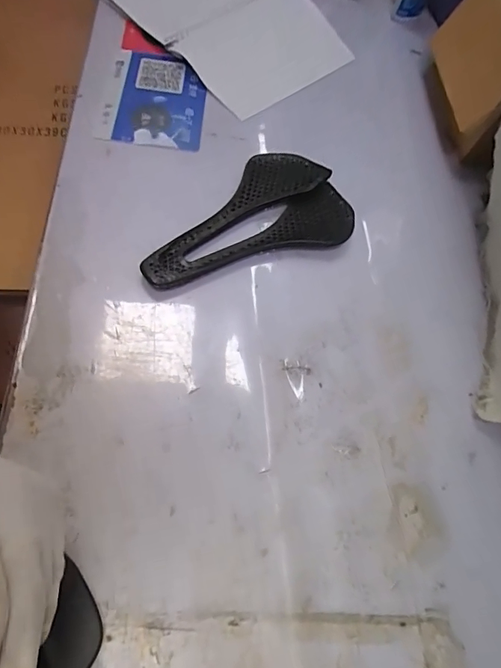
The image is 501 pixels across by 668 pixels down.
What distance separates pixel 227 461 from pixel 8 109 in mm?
988

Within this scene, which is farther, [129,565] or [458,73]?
[458,73]

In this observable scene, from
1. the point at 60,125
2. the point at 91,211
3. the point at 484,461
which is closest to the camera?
the point at 484,461

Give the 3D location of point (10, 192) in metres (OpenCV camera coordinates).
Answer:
(-0.353, -0.203, 0.572)

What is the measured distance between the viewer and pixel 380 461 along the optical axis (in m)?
0.355

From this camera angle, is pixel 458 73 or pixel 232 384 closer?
pixel 232 384

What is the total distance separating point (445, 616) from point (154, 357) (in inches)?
11.31

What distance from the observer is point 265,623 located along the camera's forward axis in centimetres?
28.5

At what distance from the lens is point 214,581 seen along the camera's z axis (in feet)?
0.948

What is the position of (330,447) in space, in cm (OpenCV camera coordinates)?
(6.1, 9.5, 35.2)

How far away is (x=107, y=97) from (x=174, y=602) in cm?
51.5

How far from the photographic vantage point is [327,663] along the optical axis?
282 mm

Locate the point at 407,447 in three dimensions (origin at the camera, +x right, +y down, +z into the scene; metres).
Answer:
(0.124, 0.096, 0.364)

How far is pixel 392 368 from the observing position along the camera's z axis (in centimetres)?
39.5

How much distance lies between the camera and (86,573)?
27.3 cm

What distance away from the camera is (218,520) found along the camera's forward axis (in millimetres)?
309

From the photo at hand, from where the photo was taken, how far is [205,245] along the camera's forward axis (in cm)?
41.1

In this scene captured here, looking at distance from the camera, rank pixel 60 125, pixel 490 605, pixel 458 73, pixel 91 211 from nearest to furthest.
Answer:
pixel 490 605
pixel 91 211
pixel 458 73
pixel 60 125

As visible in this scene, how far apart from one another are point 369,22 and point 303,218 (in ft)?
1.283

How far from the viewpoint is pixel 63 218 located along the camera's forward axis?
0.403m

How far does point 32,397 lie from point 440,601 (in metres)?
0.341

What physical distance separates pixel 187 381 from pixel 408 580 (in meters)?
0.220

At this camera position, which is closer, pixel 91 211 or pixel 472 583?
pixel 472 583
